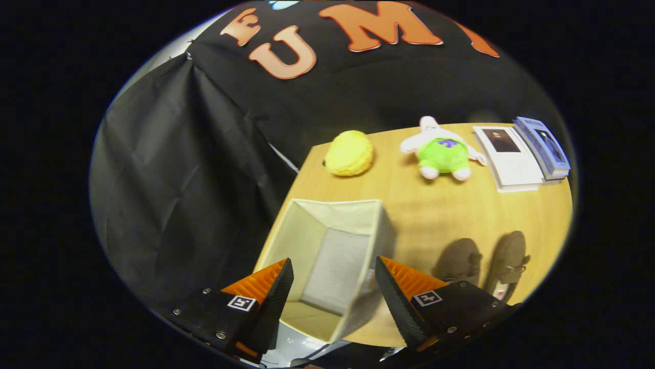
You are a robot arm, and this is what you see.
Q1. Tell me the distance from the viewpoint to the yellow plush ball near column 349, row 152.
A1. 46.2 centimetres

Q2. How much further from the camera does the green-and-white soft toy near column 442, row 153 appear to be than pixel column 243, row 285?
A2. 21.6 centimetres

Q3. If I'm looking through this camera, how far away is the wooden table near column 440, row 214?
A3. 31.7 centimetres

Q4. From the camera's point of view, is pixel column 371, row 275 or the cream fabric storage box near column 332, row 256 farther away?
A4. the cream fabric storage box near column 332, row 256

